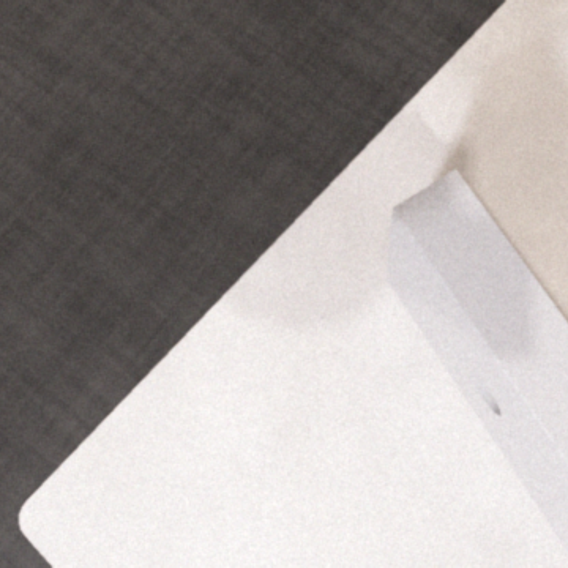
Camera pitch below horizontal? 75 degrees
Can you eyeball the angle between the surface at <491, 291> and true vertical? 90 degrees
